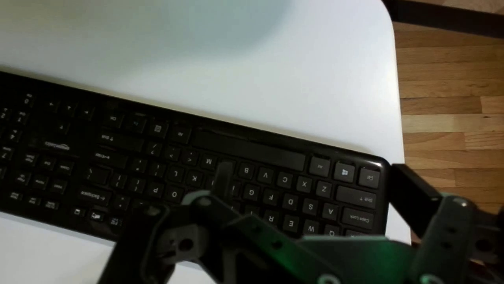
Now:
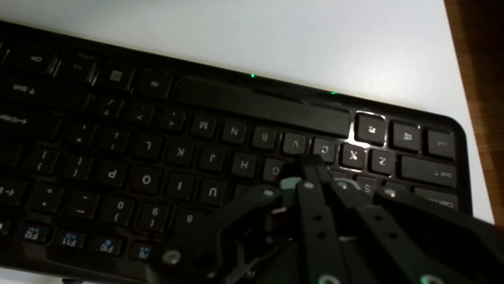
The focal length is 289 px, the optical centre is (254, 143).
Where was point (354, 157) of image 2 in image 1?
[304, 185]
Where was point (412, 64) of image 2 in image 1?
[363, 114]
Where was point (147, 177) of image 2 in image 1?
[174, 193]
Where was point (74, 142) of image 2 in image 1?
[135, 170]
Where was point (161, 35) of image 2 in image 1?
[186, 96]
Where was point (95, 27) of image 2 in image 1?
[145, 92]
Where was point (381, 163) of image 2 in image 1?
[323, 190]
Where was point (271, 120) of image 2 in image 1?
[251, 159]
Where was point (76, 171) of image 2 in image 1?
[136, 187]
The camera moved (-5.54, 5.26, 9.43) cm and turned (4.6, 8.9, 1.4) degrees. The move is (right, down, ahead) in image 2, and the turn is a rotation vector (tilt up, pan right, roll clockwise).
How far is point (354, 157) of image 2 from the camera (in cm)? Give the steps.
Match in image 1: (304, 185)
Lens distortion: small
Corrected for the turn = (304, 185) rotated by (-4.6, -8.9, -1.4) degrees = (260, 208)
Shift in x = 260 - 354 = -94 px
Pixels from centre = 260 - 254 = 6 px
Depth = (focal length × move right - pixels from centre × move ahead) / shift = (289 × (-5.54) - 6 × 9.43) / (-94) = (-1601.06 - 56.58) / (-94) = -1657.64 / (-94) = 17.6 cm
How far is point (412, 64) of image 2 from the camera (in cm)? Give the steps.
Match in image 1: (363, 114)
Lens distortion: small
Corrected for the turn = (363, 114) rotated by (-4.6, -8.9, -1.4) degrees = (313, 136)
Shift in x = 313 - 412 = -99 px
Pixels from centre = 313 - 254 = 59 px
Depth = (focal length × move right - pixels from centre × move ahead) / shift = (289 × (-5.54) - 59 × 9.43) / (-99) = (-1601.06 - 556.37) / (-99) = -2157.43 / (-99) = 21.8 cm
